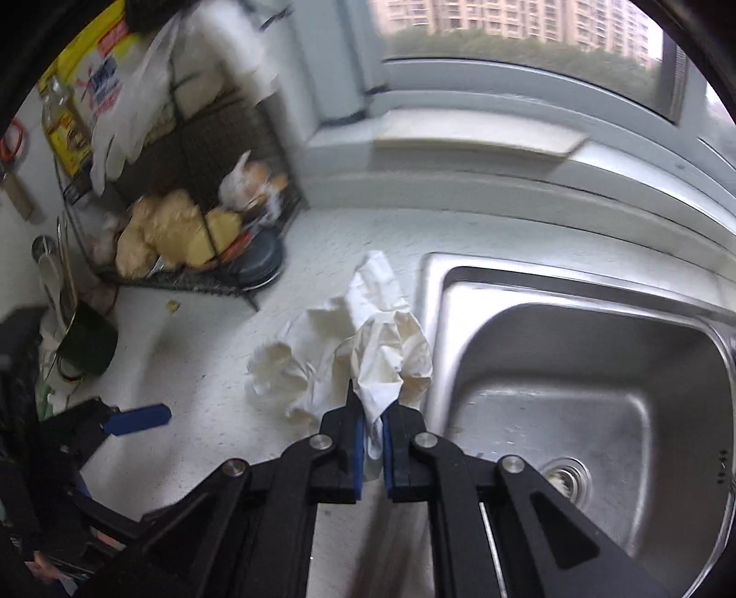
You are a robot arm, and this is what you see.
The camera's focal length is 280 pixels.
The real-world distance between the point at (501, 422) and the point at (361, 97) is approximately 0.455 meters.
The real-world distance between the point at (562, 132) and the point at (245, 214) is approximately 0.421 meters.
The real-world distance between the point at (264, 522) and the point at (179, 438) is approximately 0.241 meters.
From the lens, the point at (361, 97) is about 0.305 meters away.
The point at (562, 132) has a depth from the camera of 0.250 meters.
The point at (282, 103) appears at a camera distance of 0.258 meters.
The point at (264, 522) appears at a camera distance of 0.048 meters.
